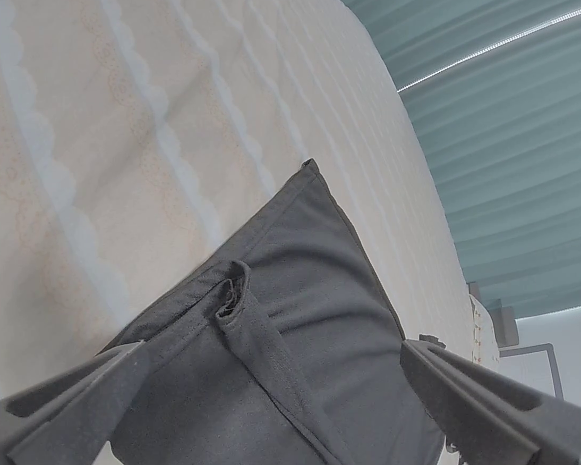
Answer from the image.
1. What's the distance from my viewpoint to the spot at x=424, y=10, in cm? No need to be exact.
115
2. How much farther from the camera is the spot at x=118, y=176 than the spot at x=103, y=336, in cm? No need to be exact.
2
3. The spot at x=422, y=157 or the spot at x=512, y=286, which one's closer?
spot at x=422, y=157
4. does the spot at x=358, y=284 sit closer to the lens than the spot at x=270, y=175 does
nope
